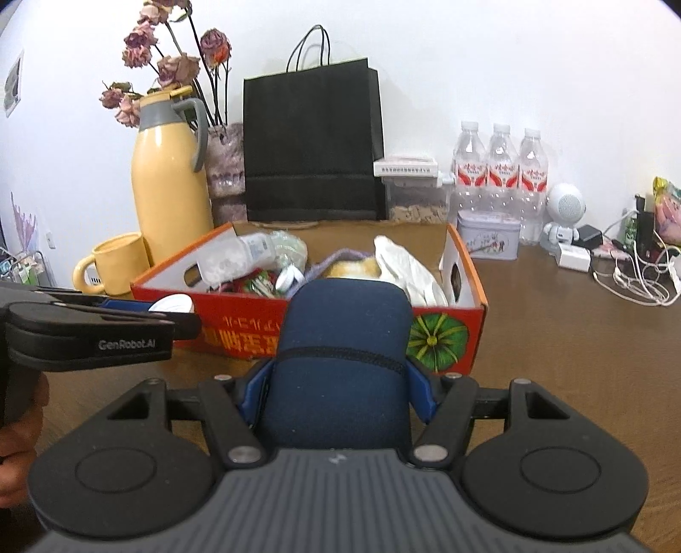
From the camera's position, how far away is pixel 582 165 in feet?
1.535

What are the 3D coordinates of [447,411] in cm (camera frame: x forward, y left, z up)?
(7.3, -2.7, -3.2)

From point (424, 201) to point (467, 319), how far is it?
323 millimetres

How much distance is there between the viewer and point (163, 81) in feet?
1.394

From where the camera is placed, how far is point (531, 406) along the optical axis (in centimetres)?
7.5

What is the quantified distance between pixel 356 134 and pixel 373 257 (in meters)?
0.258

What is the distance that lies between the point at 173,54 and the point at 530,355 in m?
0.940

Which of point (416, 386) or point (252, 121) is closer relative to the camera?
point (416, 386)

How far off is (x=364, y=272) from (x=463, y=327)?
0.113 m

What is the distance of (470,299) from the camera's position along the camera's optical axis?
9.70 inches

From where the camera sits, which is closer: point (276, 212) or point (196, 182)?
point (196, 182)

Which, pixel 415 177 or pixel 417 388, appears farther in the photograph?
pixel 415 177

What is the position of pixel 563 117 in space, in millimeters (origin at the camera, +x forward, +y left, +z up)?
(443, -440, 329)

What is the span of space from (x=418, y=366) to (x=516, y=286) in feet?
1.122

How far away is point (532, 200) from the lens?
0.491m

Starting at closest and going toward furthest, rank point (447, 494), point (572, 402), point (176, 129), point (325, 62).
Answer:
point (447, 494) → point (572, 402) → point (176, 129) → point (325, 62)

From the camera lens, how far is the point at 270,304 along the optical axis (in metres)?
0.239

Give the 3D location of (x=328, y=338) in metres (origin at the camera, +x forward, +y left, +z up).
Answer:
(0.131, 0.004, -0.023)

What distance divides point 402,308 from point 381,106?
0.534m

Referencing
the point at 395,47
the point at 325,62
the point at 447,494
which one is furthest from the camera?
the point at 325,62

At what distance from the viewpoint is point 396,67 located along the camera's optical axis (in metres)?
0.501

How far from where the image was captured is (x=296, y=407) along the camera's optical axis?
0.354 feet

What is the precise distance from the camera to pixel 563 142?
1.523ft
